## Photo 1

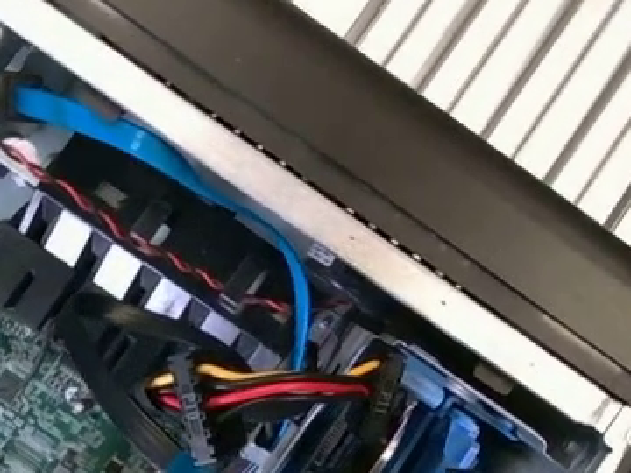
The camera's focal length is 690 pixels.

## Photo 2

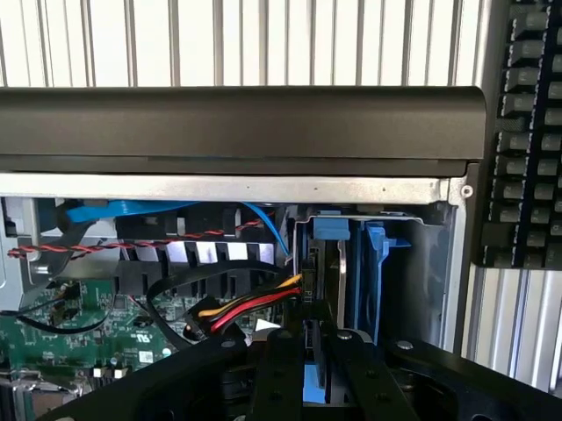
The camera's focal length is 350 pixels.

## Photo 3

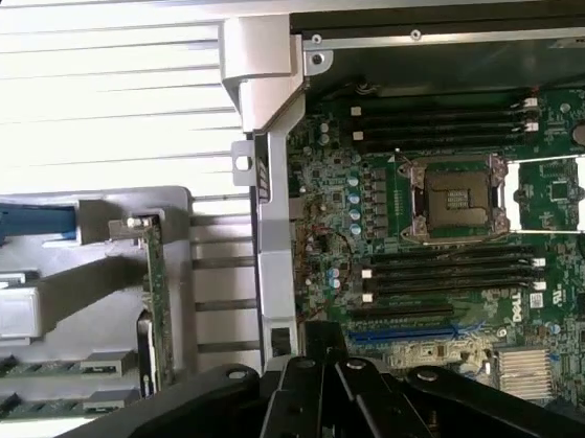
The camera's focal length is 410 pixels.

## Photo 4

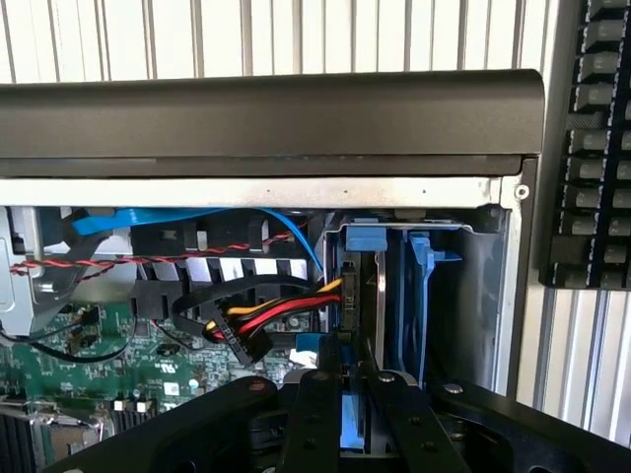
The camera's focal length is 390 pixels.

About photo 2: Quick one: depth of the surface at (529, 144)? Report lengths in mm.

Relative to the camera, the surface at (529, 144) sits at a depth of 268mm.

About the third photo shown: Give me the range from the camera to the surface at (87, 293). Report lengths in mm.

The range from the camera to the surface at (87, 293) is 296mm.

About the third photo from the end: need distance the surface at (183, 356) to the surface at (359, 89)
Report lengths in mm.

Between the surface at (183, 356) and the surface at (359, 89), the distance is 119mm.

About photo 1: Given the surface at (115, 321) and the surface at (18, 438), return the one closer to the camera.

Measured from the camera, the closer of the surface at (115, 321) and the surface at (18, 438) is the surface at (115, 321).

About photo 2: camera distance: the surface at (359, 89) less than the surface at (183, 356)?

no

